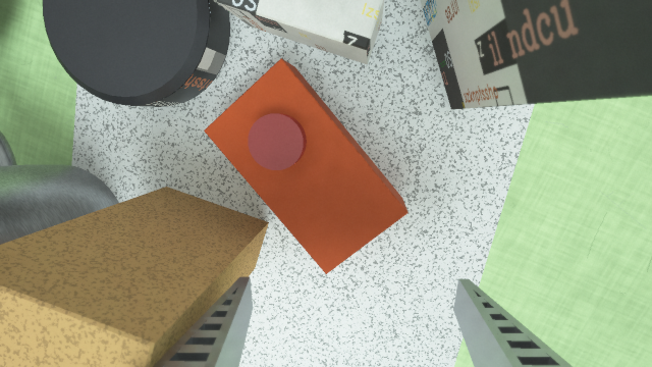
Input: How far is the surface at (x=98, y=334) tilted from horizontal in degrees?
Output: About 0 degrees.
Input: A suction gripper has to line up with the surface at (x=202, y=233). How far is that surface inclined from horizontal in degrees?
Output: About 90 degrees.
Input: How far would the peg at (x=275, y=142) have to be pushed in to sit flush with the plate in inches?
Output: About 0.3 inches.
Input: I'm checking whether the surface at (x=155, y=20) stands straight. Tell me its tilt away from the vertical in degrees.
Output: About 90 degrees.
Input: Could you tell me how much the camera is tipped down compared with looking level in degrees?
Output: About 78 degrees.
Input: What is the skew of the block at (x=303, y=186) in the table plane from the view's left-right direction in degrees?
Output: About 50 degrees.
